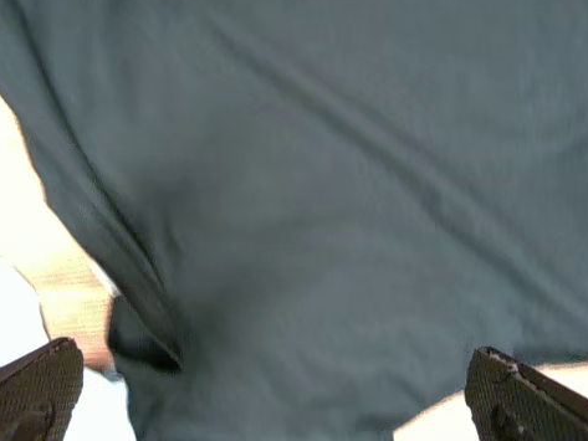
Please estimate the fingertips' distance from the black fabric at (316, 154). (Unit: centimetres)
26.9 centimetres.
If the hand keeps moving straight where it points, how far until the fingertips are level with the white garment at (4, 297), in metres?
0.187 metres.
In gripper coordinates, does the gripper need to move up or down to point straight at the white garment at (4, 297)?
Down.
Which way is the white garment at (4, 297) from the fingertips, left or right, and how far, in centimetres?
Left by 21.7 centimetres.
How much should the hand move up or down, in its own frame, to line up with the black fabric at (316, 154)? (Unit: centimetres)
Down by 3.1 centimetres.
